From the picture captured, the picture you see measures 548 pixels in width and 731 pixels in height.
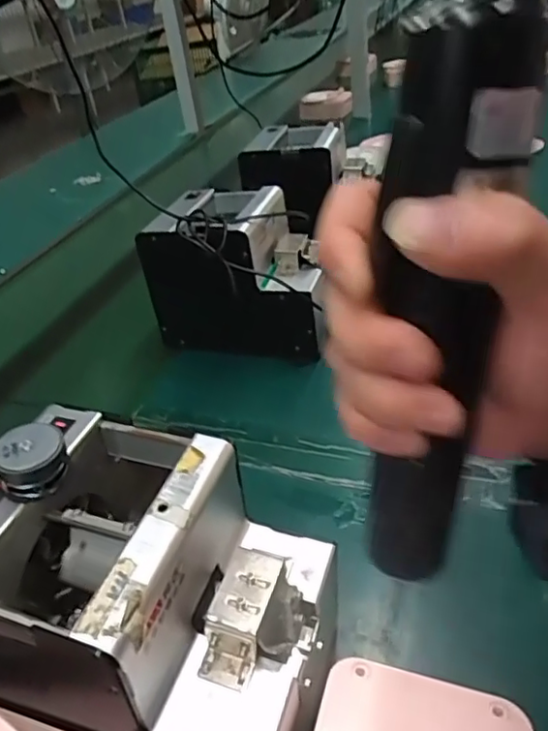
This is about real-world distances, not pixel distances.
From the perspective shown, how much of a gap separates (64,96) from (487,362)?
2.54 metres

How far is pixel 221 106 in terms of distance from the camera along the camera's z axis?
1.61m

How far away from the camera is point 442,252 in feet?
0.50

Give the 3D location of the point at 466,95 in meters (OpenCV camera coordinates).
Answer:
(0.068, -0.096, 0.208)

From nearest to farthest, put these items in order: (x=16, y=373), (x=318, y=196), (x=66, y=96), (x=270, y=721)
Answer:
(x=270, y=721) < (x=16, y=373) < (x=318, y=196) < (x=66, y=96)

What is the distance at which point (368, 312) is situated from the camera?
7.29 inches

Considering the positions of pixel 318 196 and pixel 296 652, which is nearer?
pixel 296 652

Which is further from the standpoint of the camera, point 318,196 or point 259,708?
point 318,196

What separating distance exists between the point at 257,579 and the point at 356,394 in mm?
147

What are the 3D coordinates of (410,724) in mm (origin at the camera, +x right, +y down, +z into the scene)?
(65, 174, 298)

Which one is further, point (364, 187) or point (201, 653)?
point (201, 653)

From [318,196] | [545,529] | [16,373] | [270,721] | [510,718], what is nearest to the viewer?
[545,529]

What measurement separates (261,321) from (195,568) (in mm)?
324

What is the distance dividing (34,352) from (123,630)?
19.23 inches

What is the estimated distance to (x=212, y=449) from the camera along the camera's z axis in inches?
12.38

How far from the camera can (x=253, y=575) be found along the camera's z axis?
30.2cm

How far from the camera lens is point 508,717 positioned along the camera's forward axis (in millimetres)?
299

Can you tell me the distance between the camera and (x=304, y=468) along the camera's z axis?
493 mm

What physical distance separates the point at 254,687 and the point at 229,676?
0.041 ft

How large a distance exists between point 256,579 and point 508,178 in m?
0.22

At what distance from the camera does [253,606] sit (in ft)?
0.95

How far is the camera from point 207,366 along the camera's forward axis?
67.8 cm

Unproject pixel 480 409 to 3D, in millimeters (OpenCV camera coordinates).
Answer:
(75, 16, 219)
